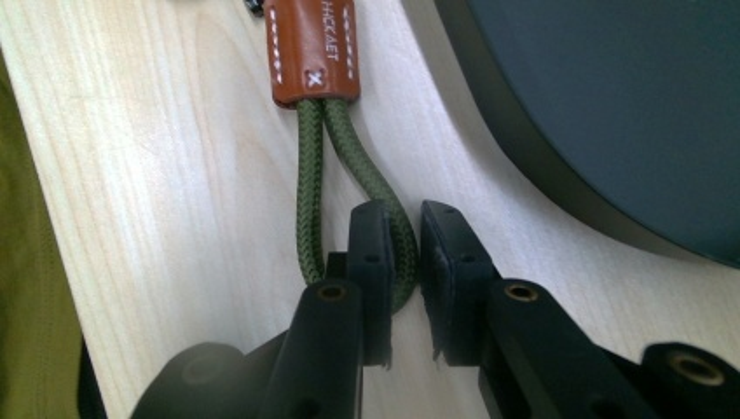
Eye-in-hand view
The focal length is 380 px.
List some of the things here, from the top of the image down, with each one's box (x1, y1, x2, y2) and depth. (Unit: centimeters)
green cord leather keychain: [248, 0, 419, 311], 10.7 cm
olive green fabric: [0, 59, 82, 417], 19.2 cm

